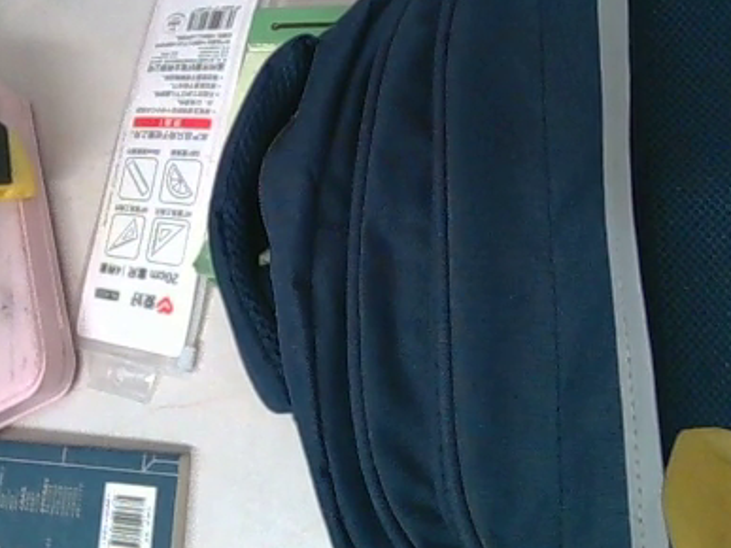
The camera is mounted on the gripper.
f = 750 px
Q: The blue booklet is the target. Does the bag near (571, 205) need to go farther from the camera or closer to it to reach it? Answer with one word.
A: Farther
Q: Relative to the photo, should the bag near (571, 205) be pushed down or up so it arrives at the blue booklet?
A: Down
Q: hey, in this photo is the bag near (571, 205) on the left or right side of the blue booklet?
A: Right
